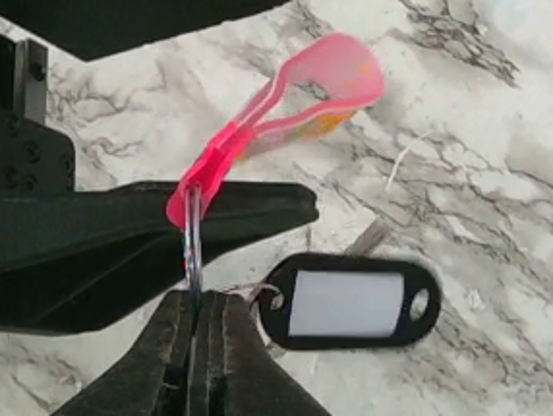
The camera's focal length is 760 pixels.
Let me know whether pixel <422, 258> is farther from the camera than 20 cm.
yes
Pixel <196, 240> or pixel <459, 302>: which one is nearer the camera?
pixel <196, 240>
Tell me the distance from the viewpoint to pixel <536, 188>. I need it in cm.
39.5 cm
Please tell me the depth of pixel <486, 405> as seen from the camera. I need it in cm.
37.3 cm
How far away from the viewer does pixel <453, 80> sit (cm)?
41.5 cm
